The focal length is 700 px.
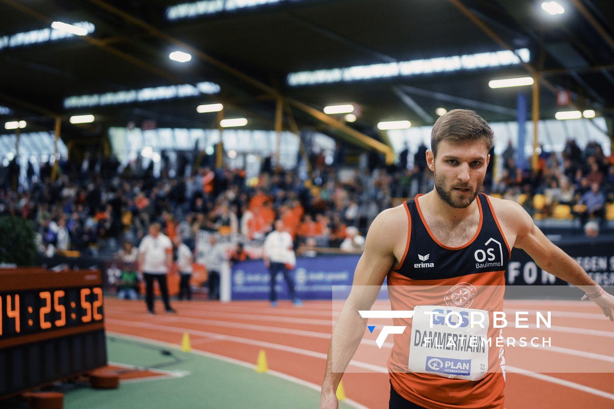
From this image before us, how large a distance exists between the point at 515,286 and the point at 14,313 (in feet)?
28.6

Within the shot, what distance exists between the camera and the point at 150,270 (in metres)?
14.4

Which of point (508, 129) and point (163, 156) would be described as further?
point (508, 129)

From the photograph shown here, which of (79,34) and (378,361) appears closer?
(378,361)

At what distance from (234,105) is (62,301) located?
22.5 metres

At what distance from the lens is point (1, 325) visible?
659 centimetres

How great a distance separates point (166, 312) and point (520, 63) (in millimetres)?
14490

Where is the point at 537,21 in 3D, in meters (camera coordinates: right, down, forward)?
(6.28, -4.99, 18.89)

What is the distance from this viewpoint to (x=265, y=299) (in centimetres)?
1754

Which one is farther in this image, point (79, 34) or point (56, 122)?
point (56, 122)

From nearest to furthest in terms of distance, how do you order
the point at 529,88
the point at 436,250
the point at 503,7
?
the point at 436,250 < the point at 503,7 < the point at 529,88

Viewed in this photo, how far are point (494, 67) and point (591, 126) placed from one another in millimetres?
16594

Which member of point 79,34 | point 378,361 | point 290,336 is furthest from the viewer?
point 79,34

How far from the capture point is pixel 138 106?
31959mm

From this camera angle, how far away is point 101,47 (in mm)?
24929

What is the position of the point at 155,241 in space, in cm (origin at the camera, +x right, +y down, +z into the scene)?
(-306, 75, 1426)

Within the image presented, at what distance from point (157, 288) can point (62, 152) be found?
27015 millimetres

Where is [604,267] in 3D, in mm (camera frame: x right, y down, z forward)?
(5043, 1065, 11667)

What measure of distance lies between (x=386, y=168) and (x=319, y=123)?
28.8ft

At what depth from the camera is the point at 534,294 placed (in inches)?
497

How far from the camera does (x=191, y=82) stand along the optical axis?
1102 inches

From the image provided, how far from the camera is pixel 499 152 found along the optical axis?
34820 mm

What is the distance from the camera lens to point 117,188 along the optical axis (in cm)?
2836
